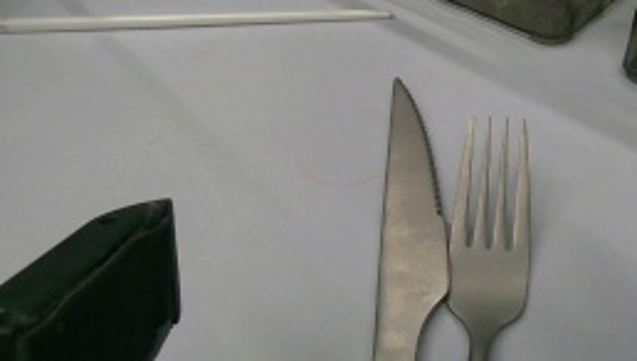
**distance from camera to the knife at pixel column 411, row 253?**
In camera coordinates, the knife at pixel column 411, row 253 has a depth of 16.0cm.

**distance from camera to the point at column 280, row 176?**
In camera coordinates, the point at column 280, row 176 has a depth of 19.5cm.

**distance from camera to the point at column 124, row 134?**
In camera coordinates, the point at column 124, row 134 has a depth of 23.0cm.

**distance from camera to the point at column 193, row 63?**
In camera coordinates, the point at column 193, row 63 has a depth of 25.5cm.

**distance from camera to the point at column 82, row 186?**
In camera coordinates, the point at column 82, row 186 has a depth of 21.5cm.

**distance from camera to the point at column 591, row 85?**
In camera coordinates, the point at column 591, row 85 has a depth of 19.1cm.

